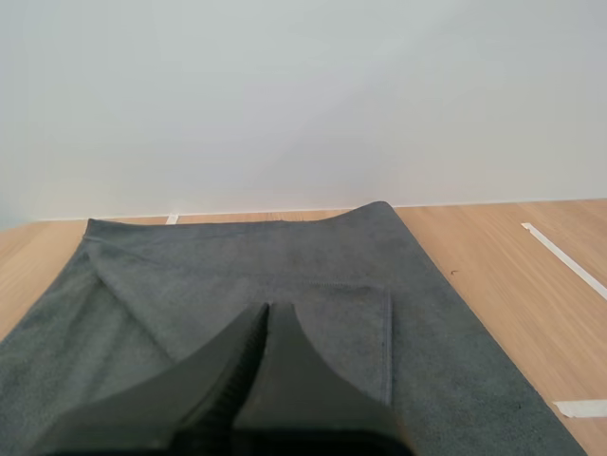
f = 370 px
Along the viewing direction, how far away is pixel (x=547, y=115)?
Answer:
around 44.9cm
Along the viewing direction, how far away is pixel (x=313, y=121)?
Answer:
around 44.0cm
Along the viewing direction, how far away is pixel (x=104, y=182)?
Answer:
around 46.5cm
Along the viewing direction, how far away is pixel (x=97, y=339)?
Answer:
around 29.8cm
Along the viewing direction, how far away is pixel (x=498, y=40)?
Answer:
around 40.3cm
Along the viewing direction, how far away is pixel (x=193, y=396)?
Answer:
around 6.1cm
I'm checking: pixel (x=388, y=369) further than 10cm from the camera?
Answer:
yes
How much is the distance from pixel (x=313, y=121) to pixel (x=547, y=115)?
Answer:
around 28.9cm
